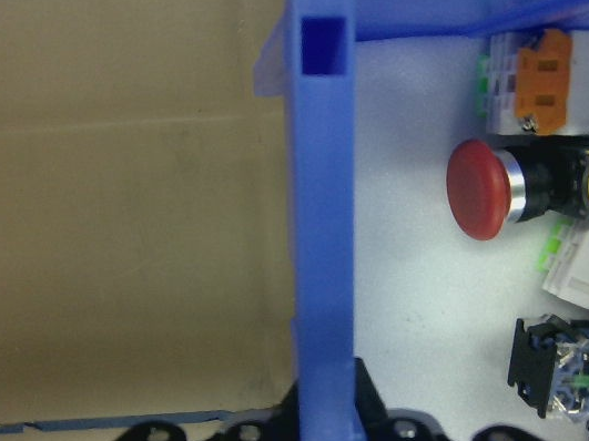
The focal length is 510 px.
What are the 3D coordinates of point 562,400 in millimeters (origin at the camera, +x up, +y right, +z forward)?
(-85, 127, 245)

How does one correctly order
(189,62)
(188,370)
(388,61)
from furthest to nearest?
(188,370) > (189,62) > (388,61)

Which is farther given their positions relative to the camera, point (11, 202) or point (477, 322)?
point (11, 202)

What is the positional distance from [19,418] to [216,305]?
7.26 inches

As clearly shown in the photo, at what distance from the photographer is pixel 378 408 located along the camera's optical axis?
127mm

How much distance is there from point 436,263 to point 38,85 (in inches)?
10.91

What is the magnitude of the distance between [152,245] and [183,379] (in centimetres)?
11.0

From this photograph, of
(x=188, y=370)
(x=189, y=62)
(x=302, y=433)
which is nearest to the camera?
(x=302, y=433)

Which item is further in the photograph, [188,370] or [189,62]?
[188,370]

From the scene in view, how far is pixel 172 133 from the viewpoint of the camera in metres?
0.348

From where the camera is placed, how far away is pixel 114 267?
0.373 meters

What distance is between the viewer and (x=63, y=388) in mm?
399

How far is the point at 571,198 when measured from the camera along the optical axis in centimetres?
21.1

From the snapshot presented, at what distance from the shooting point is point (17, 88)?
1.107 ft

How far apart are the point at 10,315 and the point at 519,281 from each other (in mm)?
348

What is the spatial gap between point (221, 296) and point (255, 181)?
0.091 metres

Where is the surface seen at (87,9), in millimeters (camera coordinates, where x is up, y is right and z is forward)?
(136, -133, 325)

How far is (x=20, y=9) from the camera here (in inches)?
12.76

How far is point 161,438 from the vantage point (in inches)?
4.34

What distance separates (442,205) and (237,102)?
0.164 metres

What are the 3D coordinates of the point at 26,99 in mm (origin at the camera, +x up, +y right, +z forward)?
(81, -179, 339)

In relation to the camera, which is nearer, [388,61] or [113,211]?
[388,61]

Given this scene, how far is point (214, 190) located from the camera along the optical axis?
0.359 meters
